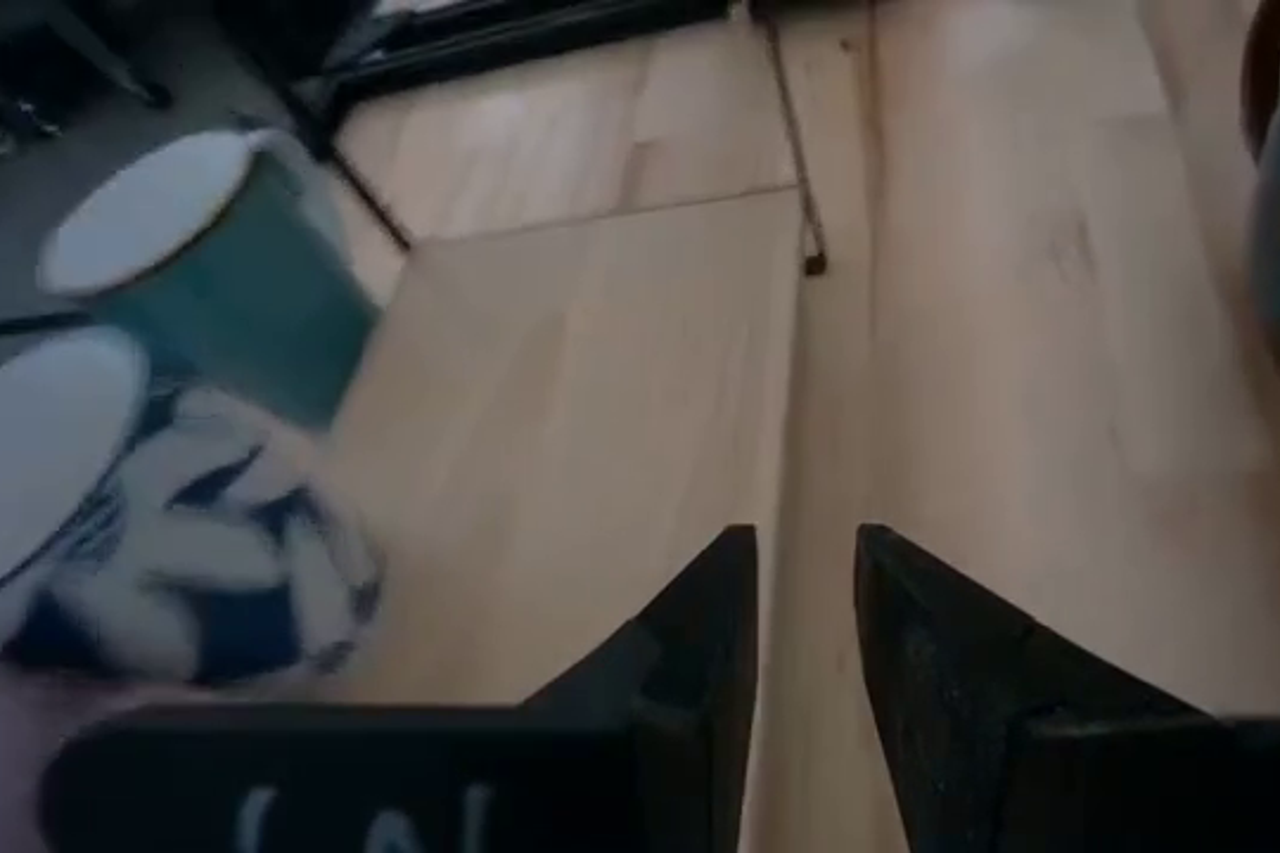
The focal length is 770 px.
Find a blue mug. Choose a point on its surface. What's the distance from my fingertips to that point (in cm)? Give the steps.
Where the fingertips would meet: pixel (818, 567), depth ≈ 11.0 cm
Blue mug: pixel (181, 567), depth ≈ 18.8 cm
Forward = object depth - fingertip depth = 18.8 - 11.0 = 7.8 cm
Right of the fingertips ≈ -15.0 cm
Down from the fingertips ≈ 1.4 cm
Straight-line distance = sqrt(forward^2 + right^2 + down^2) = sqrt(7.8^2 + (-15.0)^2 + 1.4^2) = 17.0 cm
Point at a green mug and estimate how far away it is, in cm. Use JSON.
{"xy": [197, 252], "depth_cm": 29.1}
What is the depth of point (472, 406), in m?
0.303
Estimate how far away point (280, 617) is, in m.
0.218
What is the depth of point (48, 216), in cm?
262.8
